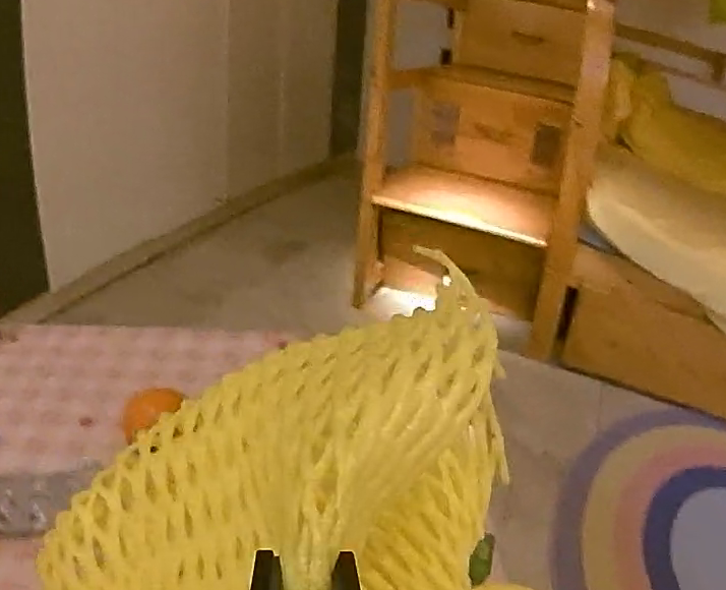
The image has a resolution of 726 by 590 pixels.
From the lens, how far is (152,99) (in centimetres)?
152.6

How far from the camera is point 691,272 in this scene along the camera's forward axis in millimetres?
1123

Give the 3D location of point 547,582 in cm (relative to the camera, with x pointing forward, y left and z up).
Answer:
(79.4, -27.0, -39.2)

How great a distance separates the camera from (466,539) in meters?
0.135

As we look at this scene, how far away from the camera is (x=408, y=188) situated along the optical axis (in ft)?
4.884

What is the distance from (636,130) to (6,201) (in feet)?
5.872

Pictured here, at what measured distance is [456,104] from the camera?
5.192ft

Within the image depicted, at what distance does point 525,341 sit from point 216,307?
72.8 centimetres

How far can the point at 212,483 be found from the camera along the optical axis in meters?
0.153

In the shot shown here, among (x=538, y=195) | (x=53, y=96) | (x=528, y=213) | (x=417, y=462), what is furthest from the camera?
(x=538, y=195)

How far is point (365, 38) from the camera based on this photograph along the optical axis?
262.1 cm

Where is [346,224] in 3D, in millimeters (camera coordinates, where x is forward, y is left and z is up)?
(2056, 52, 233)

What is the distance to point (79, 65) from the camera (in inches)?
49.53

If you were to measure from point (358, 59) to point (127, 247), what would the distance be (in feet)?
4.934

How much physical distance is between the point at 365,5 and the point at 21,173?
1.831 metres

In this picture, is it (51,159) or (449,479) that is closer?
(449,479)

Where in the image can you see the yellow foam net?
(296, 461)
